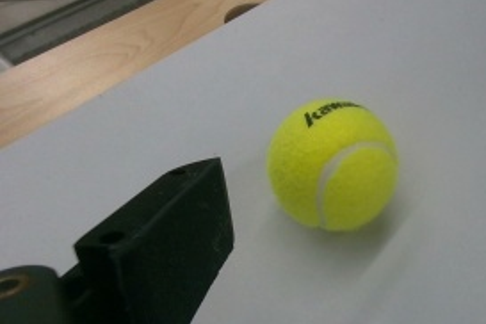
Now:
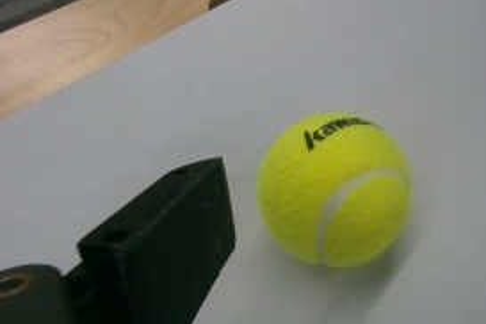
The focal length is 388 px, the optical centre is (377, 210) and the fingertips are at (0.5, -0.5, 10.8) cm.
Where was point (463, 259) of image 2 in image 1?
[450, 227]
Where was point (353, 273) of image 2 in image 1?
[351, 238]
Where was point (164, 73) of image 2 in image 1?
[186, 78]
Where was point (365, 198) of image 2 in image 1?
[356, 165]
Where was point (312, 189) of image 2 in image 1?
[311, 158]
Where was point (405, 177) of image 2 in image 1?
[390, 150]
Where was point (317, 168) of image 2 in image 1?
[315, 140]
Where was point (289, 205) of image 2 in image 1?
[293, 172]
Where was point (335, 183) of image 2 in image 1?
[330, 152]
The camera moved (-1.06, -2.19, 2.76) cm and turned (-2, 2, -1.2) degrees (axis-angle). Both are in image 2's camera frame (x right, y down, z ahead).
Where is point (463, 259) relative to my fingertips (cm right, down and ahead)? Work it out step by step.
Match in image 1: (450, 227)
Lens distortion: small
With the camera's turn undone = (450, 227) rotated by (2, -2, 1.2) degrees = (436, 215)
Shift in y = 215 - 259 = -44 px
Pixels from centre = 215 - 210 = 5 px
Depth = (focal length * move down - pixels from centre * move ahead) / shift = (388 * (-2.19) - 5 * 2.76) / (-44) = (-849.72 - 13.8) / (-44) = -863.52 / (-44) = 19.6 cm
Right of the camera = (x - centre x) * depth / focal length = (463 - 377) * 19.6 / 388 = 4.3 cm
Down from the camera = (y - centre y) * depth / focal length = (259 - 210) * 19.6 / 388 = 2.5 cm
Offset = (right, down, depth) - fingertips = (4.3, 2.5, 19.6) - (0.5, -0.5, 10.8) = (3.8, 3.0, 8.8) cm
Is that point where the fingertips would close? no
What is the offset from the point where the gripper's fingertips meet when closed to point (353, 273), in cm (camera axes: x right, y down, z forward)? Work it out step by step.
Match in image 1: (351, 238)
Lens distortion: small
With the camera's turn undone = (351, 238) rotated by (2, -2, 1.2) degrees = (337, 224)
Shift in y = 224 - 273 = -49 px
Pixels from centre = 224 - 210 = 14 px
Depth = (focal length * move down - pixels from centre * move ahead) / shift = (388 * (-2.19) - 14 * 2.76) / (-49) = (-849.72 - 38.64) / (-49) = -888.36 / (-49) = 18.1 cm
Right of the camera = (x - centre x) * depth / focal length = (353 - 377) * 18.1 / 388 = -1.1 cm
Down from the camera = (y - centre y) * depth / focal length = (273 - 210) * 18.1 / 388 = 2.9 cm
Offset = (right, down, depth) - fingertips = (-1.1, 2.9, 18.1) - (0.5, -0.5, 10.8) = (-1.6, 3.4, 7.3) cm
Is that point where the fingertips would close? no
